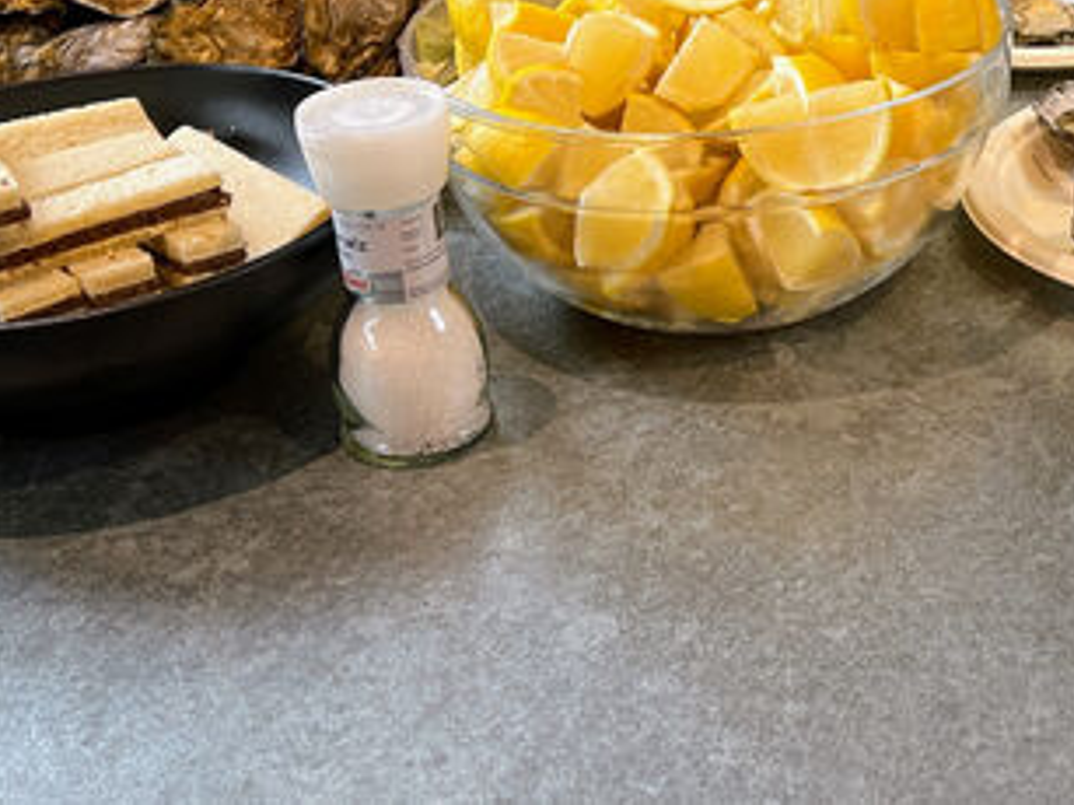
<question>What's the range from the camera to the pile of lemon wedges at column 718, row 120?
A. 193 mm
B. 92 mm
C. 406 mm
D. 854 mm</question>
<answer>D</answer>
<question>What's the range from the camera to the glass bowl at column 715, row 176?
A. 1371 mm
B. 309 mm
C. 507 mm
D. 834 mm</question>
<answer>D</answer>
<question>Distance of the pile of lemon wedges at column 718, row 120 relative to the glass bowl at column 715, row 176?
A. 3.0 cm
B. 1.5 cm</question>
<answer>A</answer>
